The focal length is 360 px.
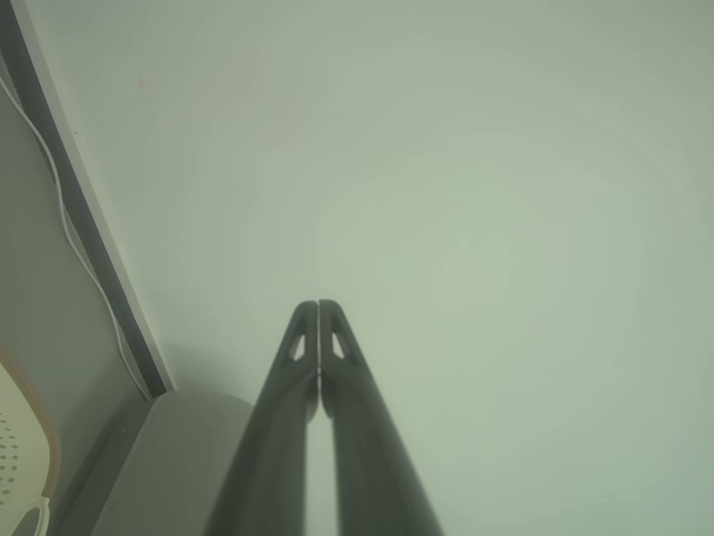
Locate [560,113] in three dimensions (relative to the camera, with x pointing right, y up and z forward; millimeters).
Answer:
(326, 248, 612)

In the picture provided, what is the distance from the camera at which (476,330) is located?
32.18 inches

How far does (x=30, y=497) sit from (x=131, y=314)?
0.452 meters

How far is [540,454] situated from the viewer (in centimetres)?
102.4

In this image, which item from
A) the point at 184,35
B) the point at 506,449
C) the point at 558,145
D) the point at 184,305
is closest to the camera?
the point at 184,35

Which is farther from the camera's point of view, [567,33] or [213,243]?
[213,243]

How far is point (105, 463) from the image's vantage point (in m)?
0.618

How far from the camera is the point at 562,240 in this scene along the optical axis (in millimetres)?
718

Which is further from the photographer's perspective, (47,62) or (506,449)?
(506,449)

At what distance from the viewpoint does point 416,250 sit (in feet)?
2.373

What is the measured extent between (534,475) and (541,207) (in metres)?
0.837

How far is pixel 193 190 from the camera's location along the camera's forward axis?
0.651 m

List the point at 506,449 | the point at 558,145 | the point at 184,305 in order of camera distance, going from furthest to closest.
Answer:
1. the point at 506,449
2. the point at 184,305
3. the point at 558,145

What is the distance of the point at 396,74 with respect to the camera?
0.574m

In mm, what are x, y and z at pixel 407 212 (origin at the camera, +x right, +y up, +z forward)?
(92, 102, 686)

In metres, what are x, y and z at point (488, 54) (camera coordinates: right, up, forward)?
(0.197, 0.320, 0.567)

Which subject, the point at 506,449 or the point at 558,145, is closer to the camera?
the point at 558,145

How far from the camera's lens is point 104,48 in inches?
20.98

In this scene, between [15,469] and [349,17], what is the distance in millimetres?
753

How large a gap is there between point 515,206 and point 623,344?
43.5cm

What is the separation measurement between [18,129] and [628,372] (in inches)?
52.03

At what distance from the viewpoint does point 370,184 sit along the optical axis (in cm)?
65.8

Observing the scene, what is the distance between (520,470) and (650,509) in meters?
0.514
